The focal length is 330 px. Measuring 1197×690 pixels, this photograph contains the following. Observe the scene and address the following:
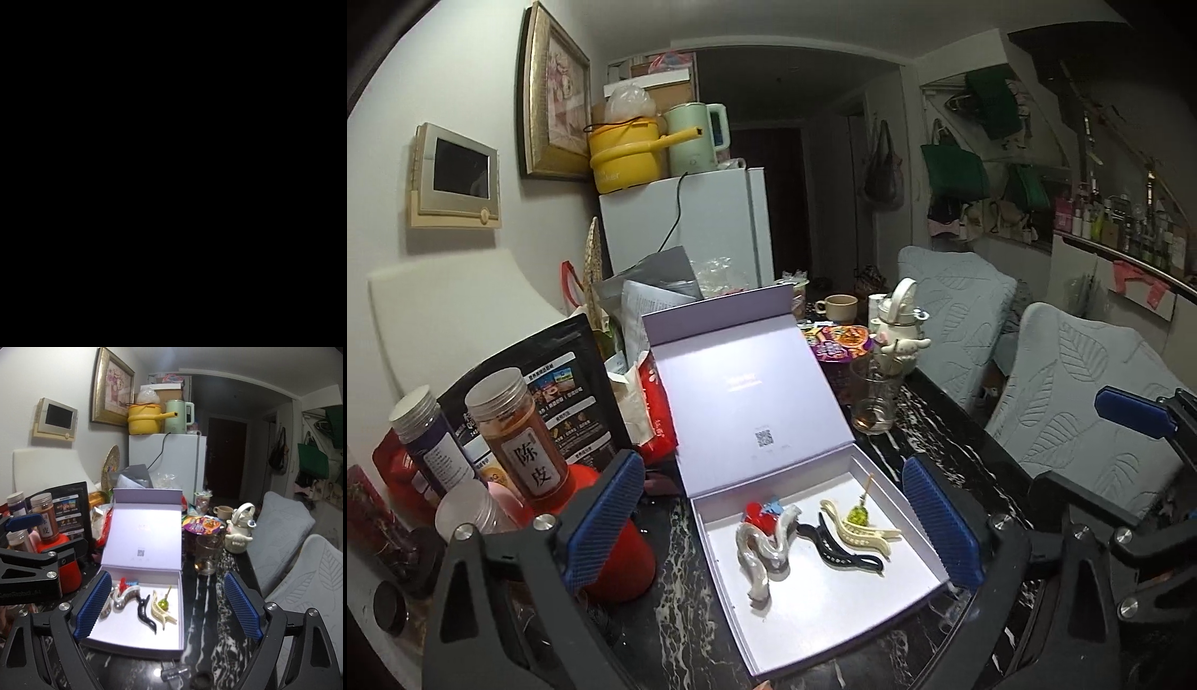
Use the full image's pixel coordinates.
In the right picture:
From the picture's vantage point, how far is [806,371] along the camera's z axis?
456 mm

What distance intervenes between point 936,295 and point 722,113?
2.869 feet

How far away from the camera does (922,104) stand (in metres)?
1.363

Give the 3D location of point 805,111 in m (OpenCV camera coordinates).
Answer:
(0.386, -2.719, 2.811)

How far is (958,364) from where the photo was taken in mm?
728

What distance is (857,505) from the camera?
15.01 inches

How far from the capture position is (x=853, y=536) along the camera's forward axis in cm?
32.2

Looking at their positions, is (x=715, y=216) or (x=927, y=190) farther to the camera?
(x=927, y=190)

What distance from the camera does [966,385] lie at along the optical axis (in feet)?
2.290

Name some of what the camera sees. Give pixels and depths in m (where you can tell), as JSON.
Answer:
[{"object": "orange-brown fill", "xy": [518, 435], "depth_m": 0.190}, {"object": "purple instant-noodle bowl", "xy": [839, 340], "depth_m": 0.574}, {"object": "white character bottle", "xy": [900, 329], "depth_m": 0.577}, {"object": "green-beaded hair stick", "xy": [858, 510], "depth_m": 0.344}, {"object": "red container", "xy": [616, 554]}, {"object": "lavender gift box", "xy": [889, 611]}]

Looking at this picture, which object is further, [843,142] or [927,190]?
[843,142]

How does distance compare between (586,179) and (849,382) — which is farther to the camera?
(586,179)

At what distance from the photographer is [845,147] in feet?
8.666

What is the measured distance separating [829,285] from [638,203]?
290.2 centimetres

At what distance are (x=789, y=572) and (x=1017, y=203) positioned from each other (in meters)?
2.559

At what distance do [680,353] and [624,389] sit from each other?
0.307 feet

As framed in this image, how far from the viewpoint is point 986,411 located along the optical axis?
148.2 cm

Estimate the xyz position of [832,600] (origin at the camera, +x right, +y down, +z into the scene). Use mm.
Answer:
(66, 254, 270)
